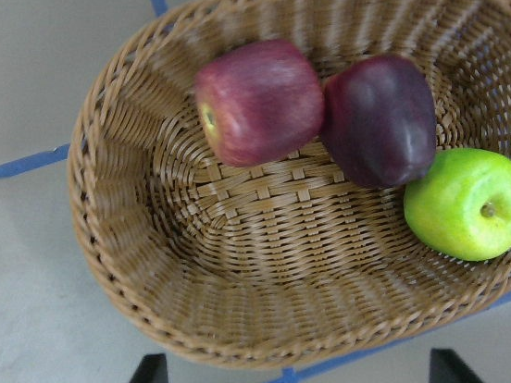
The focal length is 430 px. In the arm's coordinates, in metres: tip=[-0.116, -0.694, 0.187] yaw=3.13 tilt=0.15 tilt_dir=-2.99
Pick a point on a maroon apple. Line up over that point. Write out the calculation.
Maroon apple: pixel (378, 133)
Where the gripper would land: (247, 262)
Offset right in the image ≈ 0.071 m
Offset up in the image ≈ 0.090 m
Image right, in the arm's axes = (cos(yaw), sin(yaw)) = (cos(3.13), sin(3.13)) = (-1.000, 0.012)
Image up, in the arm's axes = (-sin(yaw), cos(yaw)) = (-0.012, -1.000)
Move = offset right × image right + offset up × image up = 0.071 × (-1.000, 0.012) + 0.090 × (-0.012, -1.000) = (-0.072, -0.089) m
Target = tip + move = (-0.116, -0.694) + (-0.072, -0.089) = (-0.188, -0.783) m
Length of the move = √((-0.072)² + (-0.089)²) = 0.114 m
Lined up already (within 0.02 m)? 0.114 ≥ 0.02, so no
